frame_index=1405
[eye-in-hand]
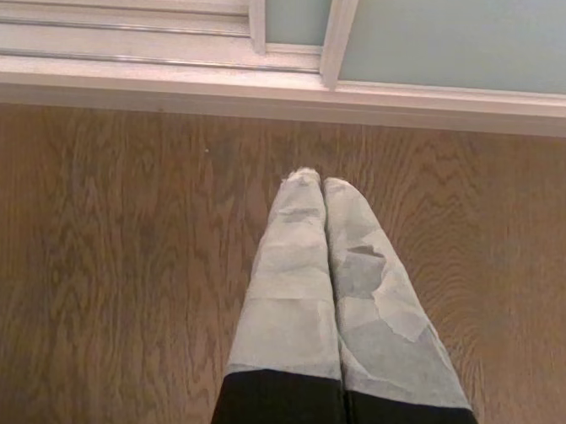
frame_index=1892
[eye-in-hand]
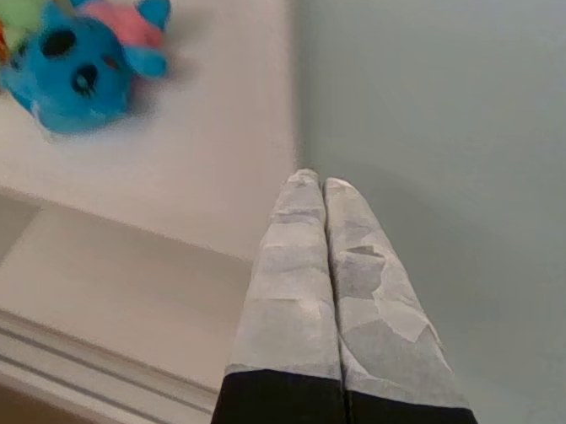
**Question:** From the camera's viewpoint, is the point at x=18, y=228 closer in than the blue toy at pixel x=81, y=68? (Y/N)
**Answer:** N

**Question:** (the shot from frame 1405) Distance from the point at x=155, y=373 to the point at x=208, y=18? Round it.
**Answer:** 43 cm

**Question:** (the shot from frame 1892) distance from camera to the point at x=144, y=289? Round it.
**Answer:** 97 cm

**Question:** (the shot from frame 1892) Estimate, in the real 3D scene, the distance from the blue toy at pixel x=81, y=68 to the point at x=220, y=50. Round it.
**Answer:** 17 cm

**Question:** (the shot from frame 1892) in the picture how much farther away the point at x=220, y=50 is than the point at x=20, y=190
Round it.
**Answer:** 10 cm

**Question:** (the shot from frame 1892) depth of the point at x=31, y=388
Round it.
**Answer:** 88 cm

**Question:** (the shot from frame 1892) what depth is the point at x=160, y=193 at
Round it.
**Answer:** 51 cm

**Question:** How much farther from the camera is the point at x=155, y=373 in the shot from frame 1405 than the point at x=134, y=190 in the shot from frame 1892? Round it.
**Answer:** 12 cm

